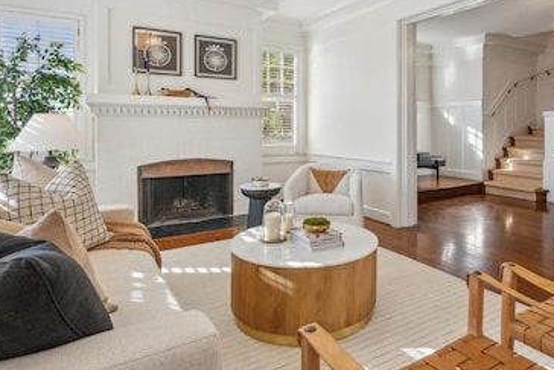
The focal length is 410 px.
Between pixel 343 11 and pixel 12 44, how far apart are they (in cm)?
362

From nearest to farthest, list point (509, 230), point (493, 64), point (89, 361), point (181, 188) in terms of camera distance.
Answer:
point (89, 361) < point (509, 230) < point (181, 188) < point (493, 64)

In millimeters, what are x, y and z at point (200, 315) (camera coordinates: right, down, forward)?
(-201, 358, 1263)

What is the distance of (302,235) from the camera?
8.11 ft

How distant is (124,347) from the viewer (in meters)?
1.10

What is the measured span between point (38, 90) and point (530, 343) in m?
4.30

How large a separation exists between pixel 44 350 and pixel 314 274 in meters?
1.30

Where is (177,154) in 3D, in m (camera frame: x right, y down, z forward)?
(-1.06, -0.37, 4.82)

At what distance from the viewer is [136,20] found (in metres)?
4.48

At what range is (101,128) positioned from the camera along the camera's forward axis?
14.7 feet

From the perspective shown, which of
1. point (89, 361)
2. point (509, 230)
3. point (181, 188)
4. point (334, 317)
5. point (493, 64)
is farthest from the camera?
point (493, 64)

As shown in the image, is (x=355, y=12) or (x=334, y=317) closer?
(x=334, y=317)

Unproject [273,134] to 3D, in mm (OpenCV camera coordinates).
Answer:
(-21, -744, 5970)

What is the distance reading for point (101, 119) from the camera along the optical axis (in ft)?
14.7

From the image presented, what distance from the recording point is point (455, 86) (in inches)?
276

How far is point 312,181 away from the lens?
4.29 meters

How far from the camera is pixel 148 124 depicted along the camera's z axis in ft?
15.2

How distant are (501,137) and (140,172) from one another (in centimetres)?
580

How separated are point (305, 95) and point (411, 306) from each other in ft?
13.3

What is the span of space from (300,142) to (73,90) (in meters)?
2.94

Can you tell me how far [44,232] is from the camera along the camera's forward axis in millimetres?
1563

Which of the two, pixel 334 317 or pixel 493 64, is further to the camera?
pixel 493 64

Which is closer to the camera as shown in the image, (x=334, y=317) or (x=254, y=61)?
(x=334, y=317)
